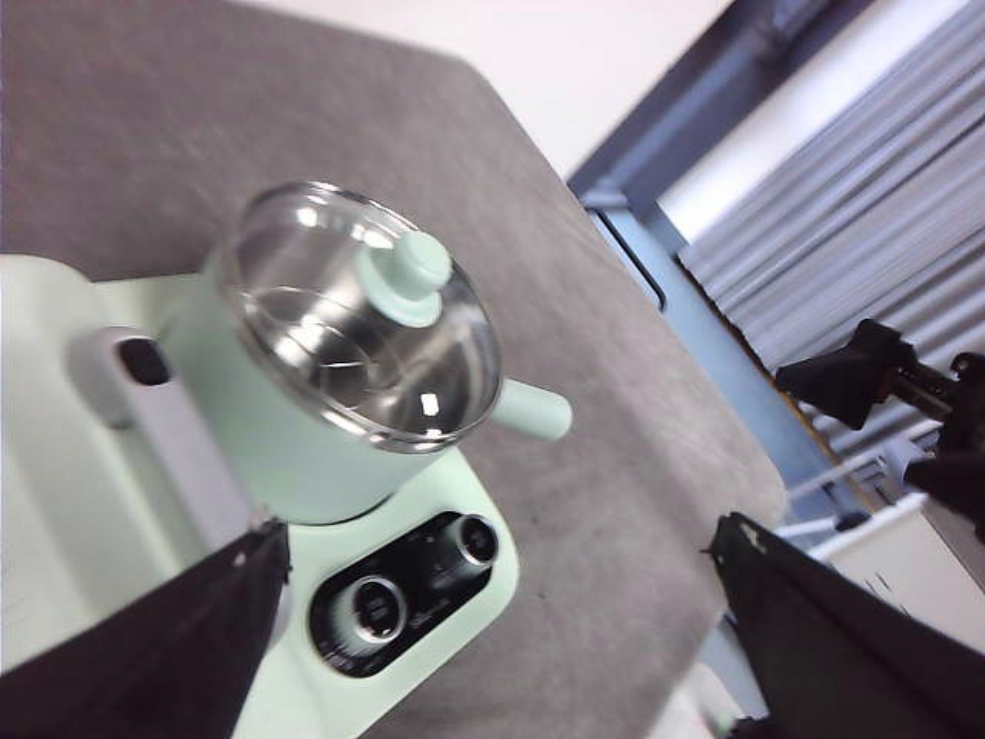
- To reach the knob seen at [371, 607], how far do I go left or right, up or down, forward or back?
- 6.4 cm left / 15.1 cm down / 16.7 cm forward.
